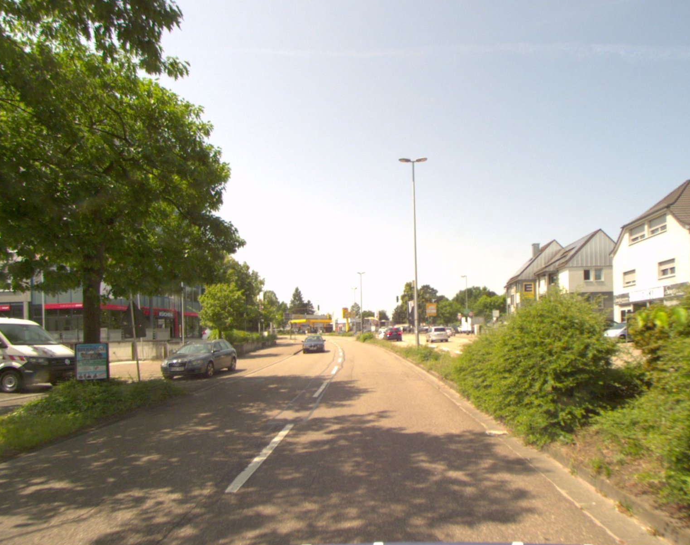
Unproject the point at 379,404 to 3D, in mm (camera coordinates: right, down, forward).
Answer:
(829, 3070, 9188)

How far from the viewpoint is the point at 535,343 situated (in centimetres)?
516

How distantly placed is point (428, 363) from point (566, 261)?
3841 cm

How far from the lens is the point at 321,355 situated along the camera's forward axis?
2845 cm

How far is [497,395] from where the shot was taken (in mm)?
5765

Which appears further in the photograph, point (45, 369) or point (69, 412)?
point (45, 369)

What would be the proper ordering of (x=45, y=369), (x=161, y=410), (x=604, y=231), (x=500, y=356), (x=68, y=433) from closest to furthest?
(x=500, y=356) → (x=68, y=433) → (x=161, y=410) → (x=45, y=369) → (x=604, y=231)

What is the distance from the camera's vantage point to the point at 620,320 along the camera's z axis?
113 feet

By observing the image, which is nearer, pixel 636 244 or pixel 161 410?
pixel 161 410

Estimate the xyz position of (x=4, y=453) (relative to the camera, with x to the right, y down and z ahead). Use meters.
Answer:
(-5.08, 2.74, 6.28)

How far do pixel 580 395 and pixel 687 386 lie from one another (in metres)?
3.34

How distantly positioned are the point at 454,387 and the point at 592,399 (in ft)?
14.9

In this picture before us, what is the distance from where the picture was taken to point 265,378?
16.1 m

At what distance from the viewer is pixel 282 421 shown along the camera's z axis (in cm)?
790

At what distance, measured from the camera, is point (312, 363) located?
2161 cm

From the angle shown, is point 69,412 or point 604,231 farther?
point 604,231

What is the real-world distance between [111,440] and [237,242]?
8168 mm

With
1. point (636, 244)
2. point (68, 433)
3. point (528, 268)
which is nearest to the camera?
point (68, 433)

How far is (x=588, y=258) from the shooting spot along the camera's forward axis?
45.9m

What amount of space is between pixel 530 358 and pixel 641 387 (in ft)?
4.88

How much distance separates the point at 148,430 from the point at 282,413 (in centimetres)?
255

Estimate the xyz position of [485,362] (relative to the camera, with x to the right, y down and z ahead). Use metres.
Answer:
(2.46, 1.56, 6.86)

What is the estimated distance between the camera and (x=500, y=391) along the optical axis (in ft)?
19.4
